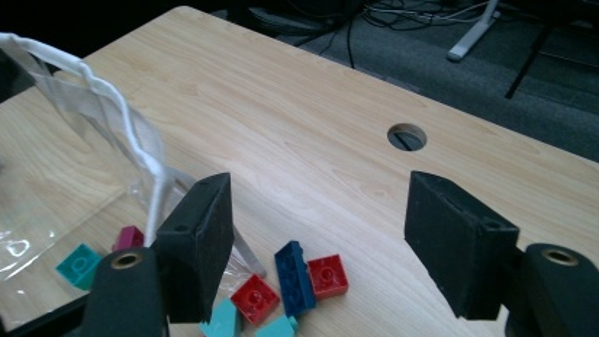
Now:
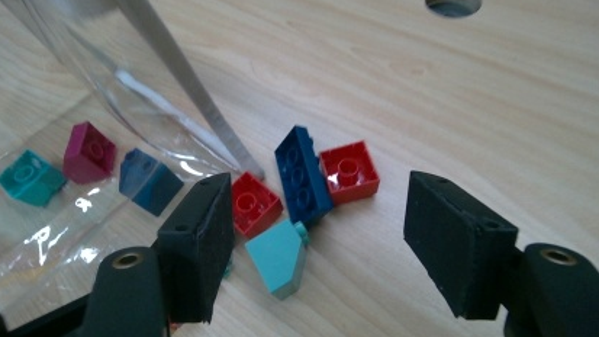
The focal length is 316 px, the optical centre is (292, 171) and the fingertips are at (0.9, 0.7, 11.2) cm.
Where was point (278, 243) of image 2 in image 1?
[277, 331]
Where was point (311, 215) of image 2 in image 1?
[300, 310]
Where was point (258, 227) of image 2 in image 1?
[262, 317]
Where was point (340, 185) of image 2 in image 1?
[321, 287]
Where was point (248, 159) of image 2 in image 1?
[256, 263]
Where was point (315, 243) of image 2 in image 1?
[303, 330]
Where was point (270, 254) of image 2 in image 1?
out of view
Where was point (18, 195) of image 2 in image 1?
[75, 283]
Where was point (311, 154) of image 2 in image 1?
[301, 262]
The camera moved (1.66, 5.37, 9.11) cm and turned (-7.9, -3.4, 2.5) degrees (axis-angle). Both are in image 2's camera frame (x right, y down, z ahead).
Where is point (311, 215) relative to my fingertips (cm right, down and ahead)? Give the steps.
Match in image 1: (300, 310)
Lens distortion: small
Without the rotation = (300, 310) rotated by (7.9, 3.4, -2.5) degrees = (323, 260)
Shift in y = 260 − 215 = 45 px
Pixels from centre = 260 − 171 = 89 px
Depth = (focal length × move down − pixels from centre × move ahead) / shift = (316 × 5.37 − 89 × 9.11) / 45 = (1696.92 − 810.79) / 45 = 886.13 / 45 = 19.7 cm
Right of the camera = (x − centre x) × depth / focal length = (311 − 292) × 19.7 / 316 = 1.2 cm
Down from the camera = (y − centre y) × depth / focal length = (215 − 171) × 19.7 / 316 = 2.7 cm
Offset = (right, down, depth) − fingertips = (1.2, 2.7, 19.7) − (0.9, 0.7, 11.2) = (0.3, 2.0, 8.5) cm
If I closed now, would that point be between the fingertips? no
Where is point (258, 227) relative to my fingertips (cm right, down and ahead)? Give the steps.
Match in image 1: (262, 317)
Lens distortion: small
Without the rotation = (262, 317) rotated by (7.9, 3.4, -2.5) degrees = (287, 267)
Shift in y = 267 − 227 = 40 px
Pixels from centre = 267 − 171 = 96 px
Depth = (focal length × move down − pixels from centre × move ahead) / shift = (316 × 5.37 − 96 × 9.11) / 40 = (1696.92 − 874.56) / 40 = 822.36 / 40 = 20.6 cm
Right of the camera = (x − centre x) × depth / focal length = (258 − 292) × 20.6 / 316 = -2.2 cm
Down from the camera = (y − centre y) × depth / focal length = (227 − 171) × 20.6 / 316 = 3.7 cm
Offset = (right, down, depth) − fingertips = (-2.2, 3.7, 20.6) − (0.9, 0.7, 11.2) = (-3.1, 3.0, 9.4) cm
If I closed now, would that point be between the fingertips? no
